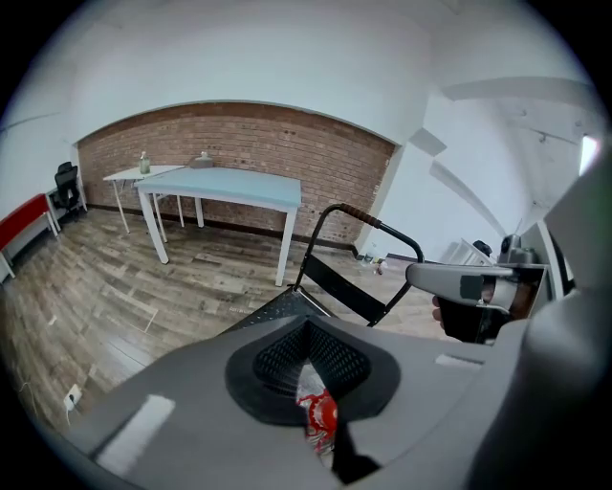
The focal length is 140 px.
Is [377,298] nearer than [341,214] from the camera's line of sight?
Yes

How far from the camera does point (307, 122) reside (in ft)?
3.649

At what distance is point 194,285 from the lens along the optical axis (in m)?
0.937

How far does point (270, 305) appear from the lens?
0.821 m

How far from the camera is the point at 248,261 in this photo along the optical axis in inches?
51.53

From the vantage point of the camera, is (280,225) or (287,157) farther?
(280,225)

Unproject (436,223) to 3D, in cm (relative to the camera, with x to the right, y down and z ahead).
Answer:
(190.2, -29.8, 163.4)

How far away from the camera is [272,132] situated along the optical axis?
3.753ft

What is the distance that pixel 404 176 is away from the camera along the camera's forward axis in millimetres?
1219

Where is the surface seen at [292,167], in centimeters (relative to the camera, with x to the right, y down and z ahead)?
(-12.8, -76.8, 134.2)

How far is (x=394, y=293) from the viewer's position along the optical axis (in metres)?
1.386

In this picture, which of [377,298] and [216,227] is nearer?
[377,298]

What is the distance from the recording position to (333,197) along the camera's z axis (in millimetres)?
1525

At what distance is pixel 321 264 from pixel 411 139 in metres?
1.468

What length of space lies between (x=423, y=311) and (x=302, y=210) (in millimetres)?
1771

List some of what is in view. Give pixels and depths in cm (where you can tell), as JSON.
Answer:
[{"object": "brick wall", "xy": [287, 152], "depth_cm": 125.8}, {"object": "snack packet", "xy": [318, 413]}]

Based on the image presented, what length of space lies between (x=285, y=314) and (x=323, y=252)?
41.52 inches

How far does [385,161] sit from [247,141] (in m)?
1.448
